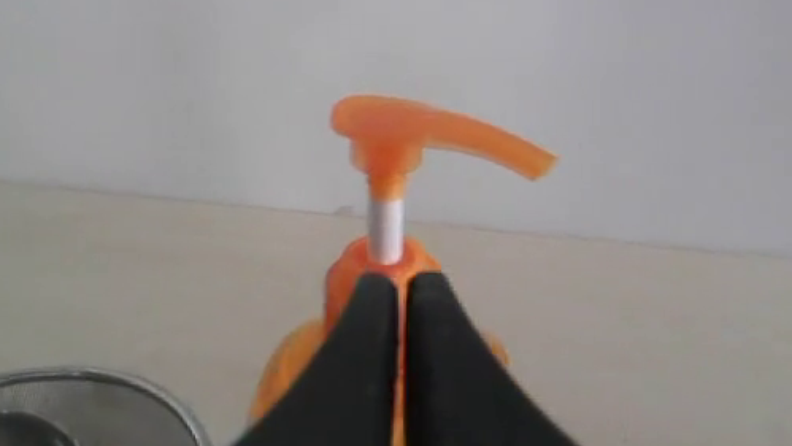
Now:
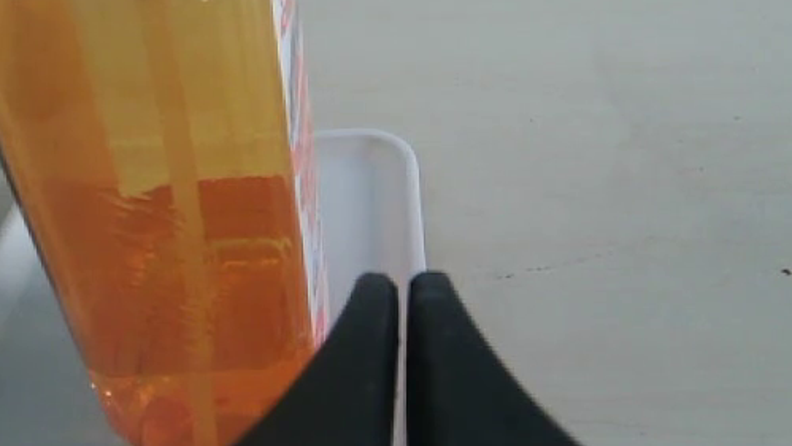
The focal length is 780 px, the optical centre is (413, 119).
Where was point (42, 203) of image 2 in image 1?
out of view
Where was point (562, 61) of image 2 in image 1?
[726, 444]
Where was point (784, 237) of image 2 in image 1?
out of view
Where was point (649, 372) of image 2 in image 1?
out of view
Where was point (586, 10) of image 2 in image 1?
[753, 382]
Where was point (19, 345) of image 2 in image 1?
out of view
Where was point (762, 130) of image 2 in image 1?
out of view
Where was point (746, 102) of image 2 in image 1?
out of view
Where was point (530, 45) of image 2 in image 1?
[693, 417]
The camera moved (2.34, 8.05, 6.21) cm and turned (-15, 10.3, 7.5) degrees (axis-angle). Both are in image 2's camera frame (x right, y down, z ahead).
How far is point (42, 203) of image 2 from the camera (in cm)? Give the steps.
Same point in image 1: out of view, so can't triangulate
Depth: about 20.1 cm
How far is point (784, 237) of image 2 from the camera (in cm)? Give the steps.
Same point in image 1: out of view, so can't triangulate
Depth: about 36.4 cm
